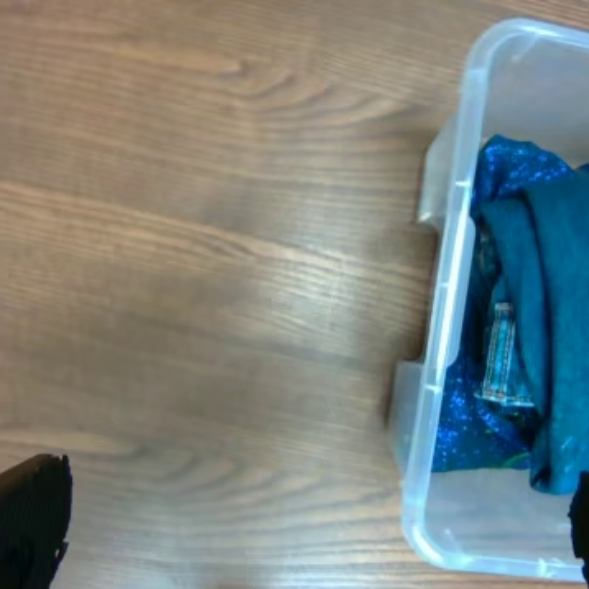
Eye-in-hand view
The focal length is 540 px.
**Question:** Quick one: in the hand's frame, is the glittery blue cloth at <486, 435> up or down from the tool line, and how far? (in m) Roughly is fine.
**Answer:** 0.15 m down

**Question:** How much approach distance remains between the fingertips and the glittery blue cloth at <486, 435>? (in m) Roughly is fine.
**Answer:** About 0.19 m

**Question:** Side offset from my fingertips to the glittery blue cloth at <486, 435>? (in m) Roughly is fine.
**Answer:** 0.10 m to the right

